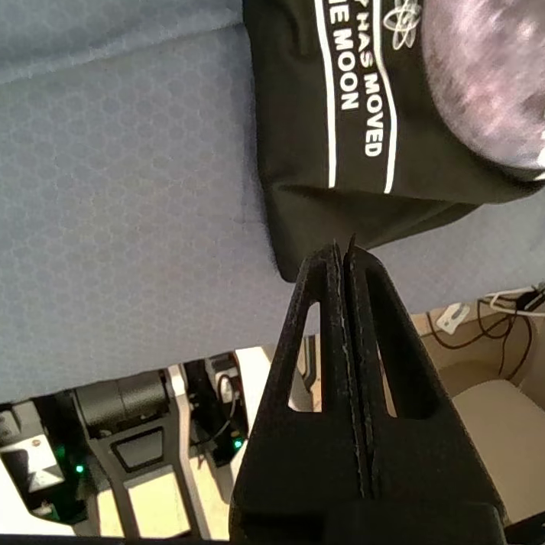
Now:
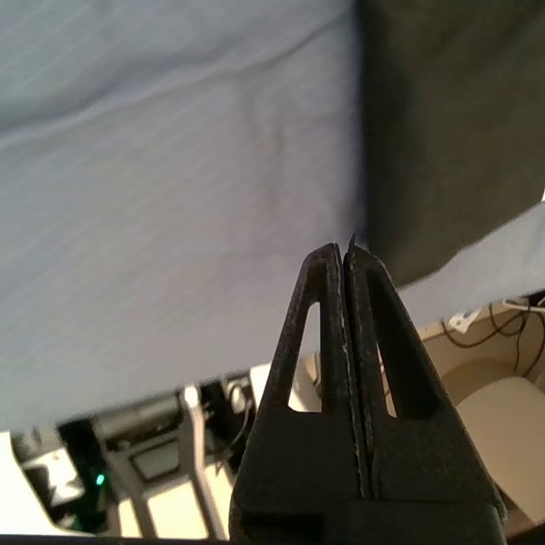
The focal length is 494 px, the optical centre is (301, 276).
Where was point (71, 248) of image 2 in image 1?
[75, 200]
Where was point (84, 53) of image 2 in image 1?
out of view
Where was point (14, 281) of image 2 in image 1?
[13, 231]
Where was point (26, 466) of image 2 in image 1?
[4, 450]
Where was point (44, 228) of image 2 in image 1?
[49, 175]
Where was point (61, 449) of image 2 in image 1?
[42, 436]
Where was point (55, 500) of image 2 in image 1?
[33, 486]
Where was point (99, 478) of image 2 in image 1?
[79, 467]
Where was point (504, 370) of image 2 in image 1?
[489, 372]
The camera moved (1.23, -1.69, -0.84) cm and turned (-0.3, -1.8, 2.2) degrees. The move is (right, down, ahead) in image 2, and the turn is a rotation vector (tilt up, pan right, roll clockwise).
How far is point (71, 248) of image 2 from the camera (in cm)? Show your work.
Match in image 1: (75, 200)
Lens distortion: small
Corrected for the turn = (75, 200) rotated by (0.3, 1.8, -2.2) degrees = (91, 207)
Shift in y = 207 - 248 = -41 px
Pixels from centre = 207 - 276 = -69 px
Depth = (focal length × move down - pixels from centre × move ahead) / shift = (494 × (-1.69) - (-69) × (-0.84)) / (-41) = (-834.86 - 57.96) / (-41) = -892.82 / (-41) = 21.8 cm
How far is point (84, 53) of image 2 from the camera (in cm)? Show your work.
Match in image 1: out of view, so can't triangulate
Depth by eye ≈ 18.2 cm
